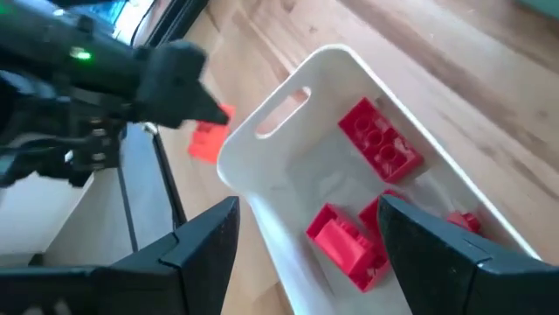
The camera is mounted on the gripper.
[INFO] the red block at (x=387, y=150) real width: 3 cm
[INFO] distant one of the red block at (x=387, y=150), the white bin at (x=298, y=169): The white bin
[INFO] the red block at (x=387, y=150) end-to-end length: 7 cm
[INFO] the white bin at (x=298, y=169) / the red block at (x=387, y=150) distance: 10 cm
